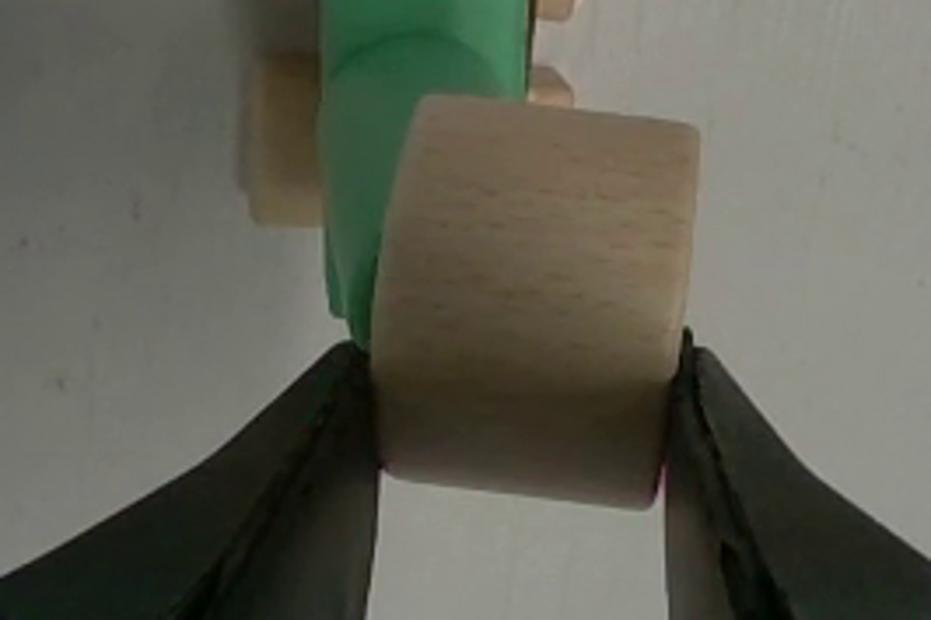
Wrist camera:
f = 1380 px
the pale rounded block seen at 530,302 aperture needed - 1.2 inches
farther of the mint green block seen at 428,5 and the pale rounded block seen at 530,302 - The mint green block
